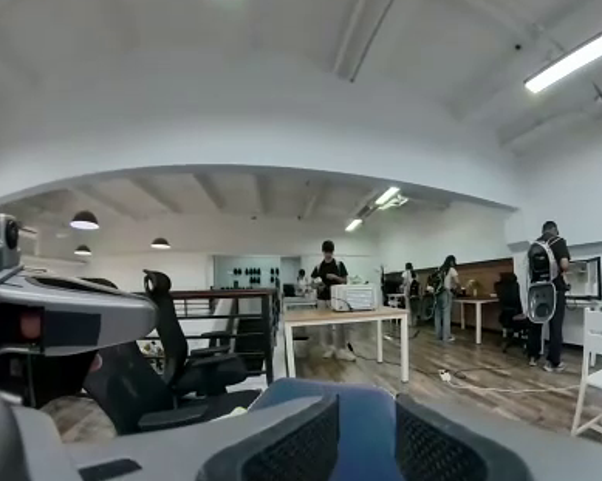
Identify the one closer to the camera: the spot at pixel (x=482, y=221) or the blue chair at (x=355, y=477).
blue chair at (x=355, y=477)

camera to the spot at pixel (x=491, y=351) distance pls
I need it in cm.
216.5

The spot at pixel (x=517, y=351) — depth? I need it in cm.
193.1

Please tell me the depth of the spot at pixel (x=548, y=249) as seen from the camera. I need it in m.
1.455

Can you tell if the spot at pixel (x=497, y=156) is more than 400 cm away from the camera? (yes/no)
No

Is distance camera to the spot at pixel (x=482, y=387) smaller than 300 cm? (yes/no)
Yes

